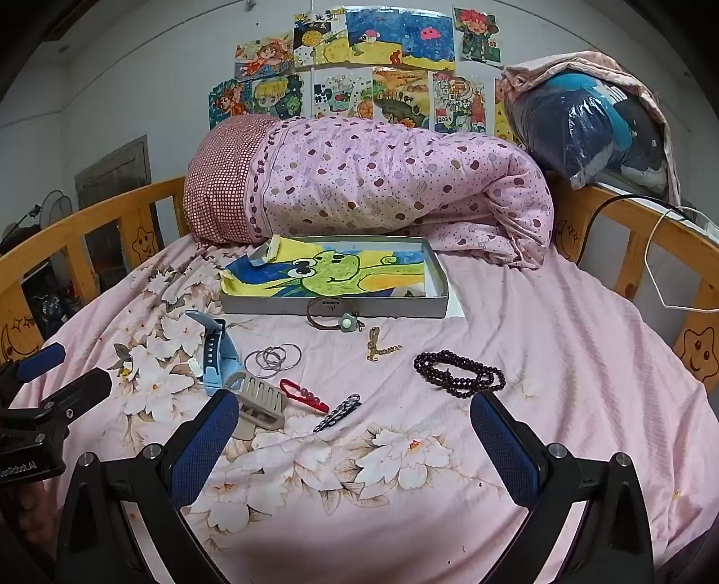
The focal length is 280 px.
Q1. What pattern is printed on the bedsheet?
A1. Large pale flowers

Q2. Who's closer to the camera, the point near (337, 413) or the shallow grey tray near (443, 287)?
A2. point near (337, 413)

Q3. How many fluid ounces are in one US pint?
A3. There are 16 US fluid ounces in one US pint.

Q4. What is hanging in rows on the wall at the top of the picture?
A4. Colorful drawings

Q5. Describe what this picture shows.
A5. Robot grippers reach over a pink bed where a watch, bracelets, hair clips and a shallow box with a colorful picture are laid out in front of a rolled quilt.

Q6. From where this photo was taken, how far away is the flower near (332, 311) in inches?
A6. 15.3

